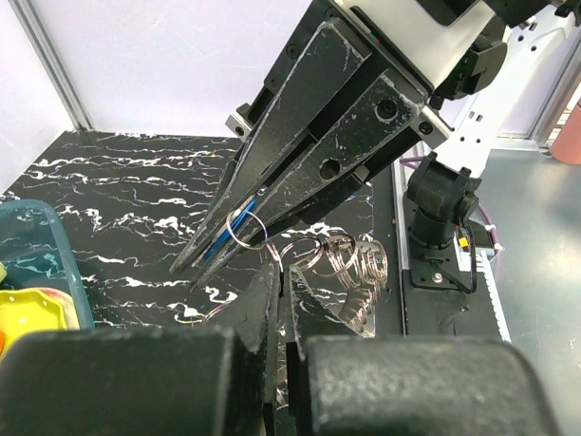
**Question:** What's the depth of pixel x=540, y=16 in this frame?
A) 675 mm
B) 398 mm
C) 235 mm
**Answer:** B) 398 mm

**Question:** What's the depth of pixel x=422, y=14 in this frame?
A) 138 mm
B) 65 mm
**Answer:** A) 138 mm

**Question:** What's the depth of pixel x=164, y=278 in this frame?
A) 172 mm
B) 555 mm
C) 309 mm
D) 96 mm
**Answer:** B) 555 mm

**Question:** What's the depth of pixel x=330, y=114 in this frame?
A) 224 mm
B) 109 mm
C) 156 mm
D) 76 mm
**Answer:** C) 156 mm

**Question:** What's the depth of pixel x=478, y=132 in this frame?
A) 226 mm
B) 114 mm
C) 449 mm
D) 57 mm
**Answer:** C) 449 mm

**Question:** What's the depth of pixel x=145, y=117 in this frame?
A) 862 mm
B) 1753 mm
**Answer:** A) 862 mm

